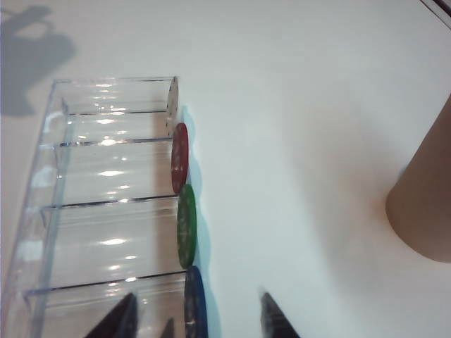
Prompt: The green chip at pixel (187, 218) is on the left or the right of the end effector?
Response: Left, as far as I can tell.

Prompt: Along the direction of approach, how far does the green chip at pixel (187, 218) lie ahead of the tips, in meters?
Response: Something like 0.047 m.

